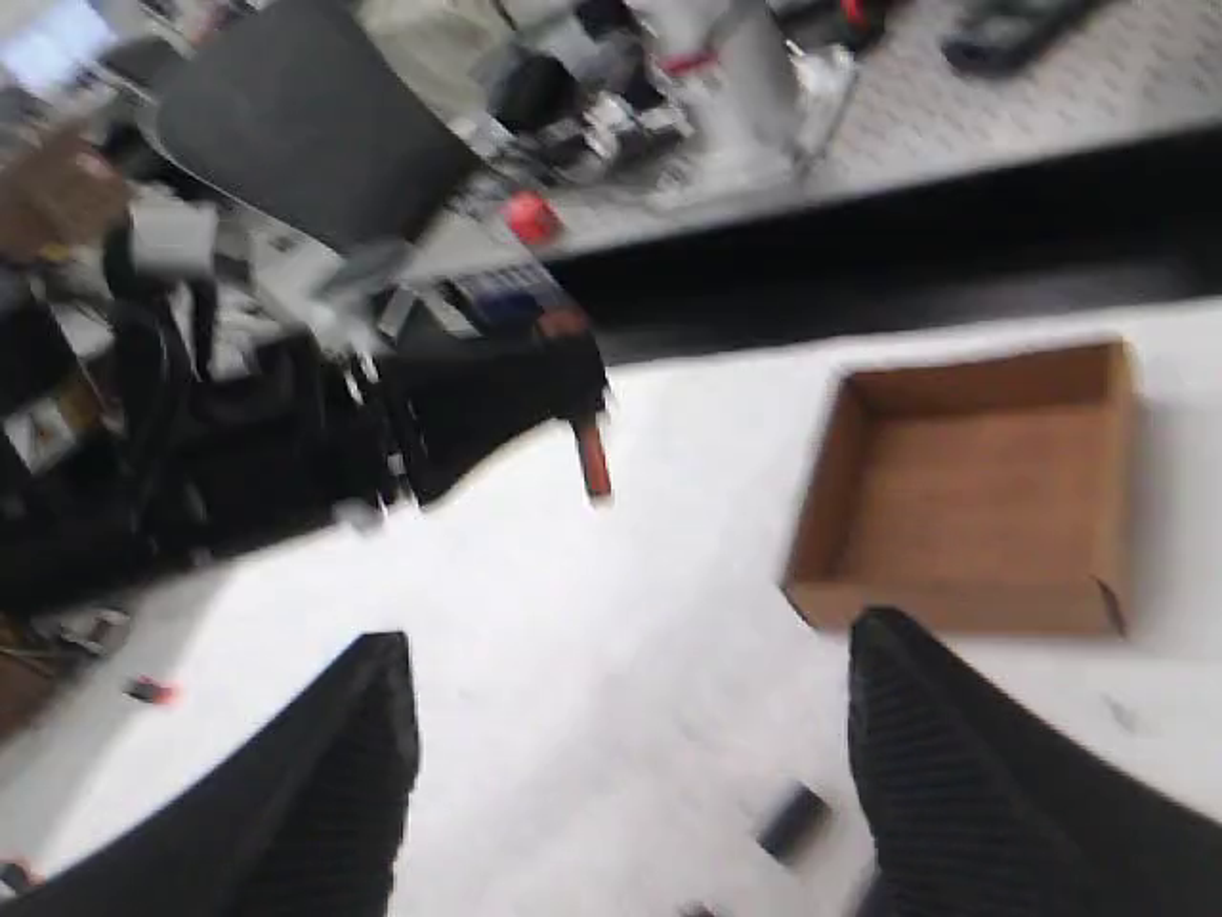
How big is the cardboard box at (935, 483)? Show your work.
True size ≈ 15.5 cm
Edge pixels: (811, 480), (1124, 489)
Size in the image = √((1124 − 811)² + (489 − 480)²) = 313 px
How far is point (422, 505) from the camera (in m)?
0.35
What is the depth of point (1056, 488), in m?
0.49
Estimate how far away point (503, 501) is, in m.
0.72
